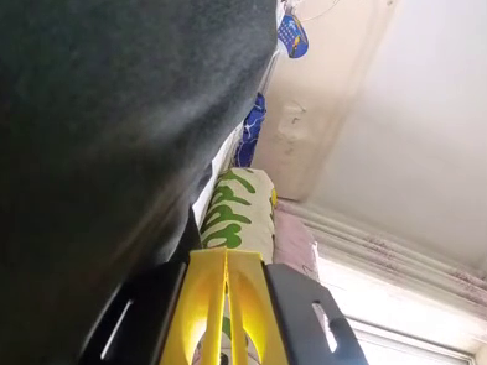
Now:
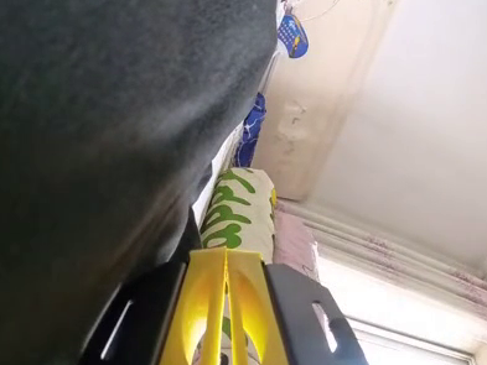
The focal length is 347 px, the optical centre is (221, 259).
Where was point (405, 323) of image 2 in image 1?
[405, 324]
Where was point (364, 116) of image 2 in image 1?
[364, 116]
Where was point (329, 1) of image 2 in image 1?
[329, 1]
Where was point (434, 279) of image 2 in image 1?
[434, 279]
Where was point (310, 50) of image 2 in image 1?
[310, 50]
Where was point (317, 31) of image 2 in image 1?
[317, 31]
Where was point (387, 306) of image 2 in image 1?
[387, 306]
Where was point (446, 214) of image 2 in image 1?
[446, 214]
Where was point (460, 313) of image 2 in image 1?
[460, 313]
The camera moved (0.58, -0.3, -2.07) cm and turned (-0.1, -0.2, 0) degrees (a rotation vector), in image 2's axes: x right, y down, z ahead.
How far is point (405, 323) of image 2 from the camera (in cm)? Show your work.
Same point in image 1: (405, 324)
Lens distortion: too large to triangulate
Depth by eye ~ 337.3 cm
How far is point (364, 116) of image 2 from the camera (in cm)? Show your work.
Same point in image 1: (364, 116)
Lens distortion: too large to triangulate
Depth by eye ~ 343.3 cm
